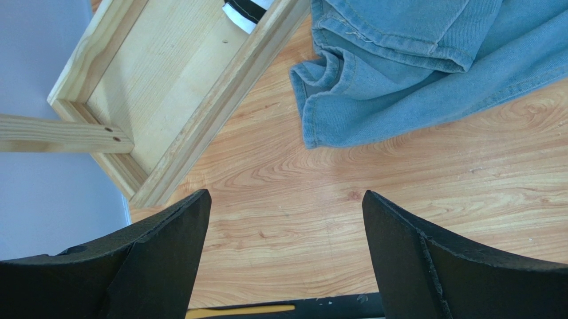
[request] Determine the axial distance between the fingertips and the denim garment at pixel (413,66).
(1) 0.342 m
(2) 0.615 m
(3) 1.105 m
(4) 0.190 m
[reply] 4
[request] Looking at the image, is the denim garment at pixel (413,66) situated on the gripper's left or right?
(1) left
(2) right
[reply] 2
